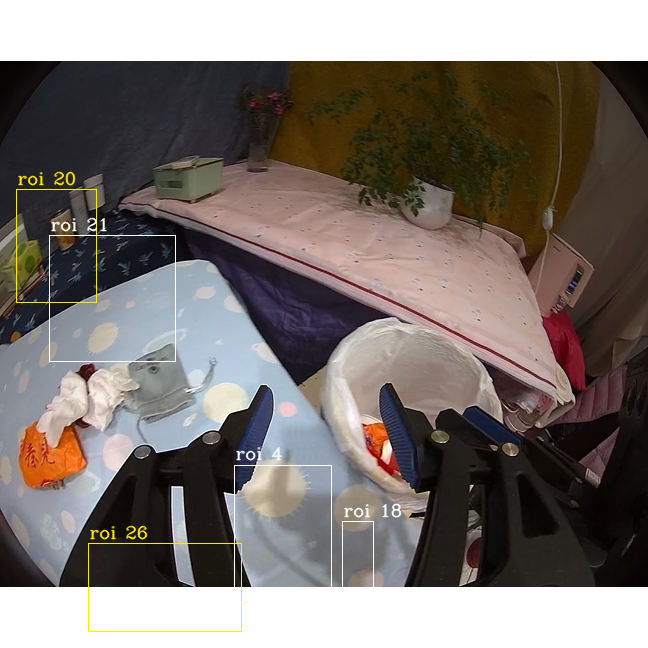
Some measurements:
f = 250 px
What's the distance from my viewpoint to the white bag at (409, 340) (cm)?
37.3 cm

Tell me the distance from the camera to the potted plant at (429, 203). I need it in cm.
59.0 cm

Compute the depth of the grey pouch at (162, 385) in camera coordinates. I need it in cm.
24.5 cm

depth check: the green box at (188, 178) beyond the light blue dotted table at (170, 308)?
yes

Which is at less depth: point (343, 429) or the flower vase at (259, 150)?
point (343, 429)

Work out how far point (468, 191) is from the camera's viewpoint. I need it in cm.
46.5 cm

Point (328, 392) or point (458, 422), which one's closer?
point (458, 422)

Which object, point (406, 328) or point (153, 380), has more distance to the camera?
point (406, 328)

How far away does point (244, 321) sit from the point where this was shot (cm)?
34.8 cm

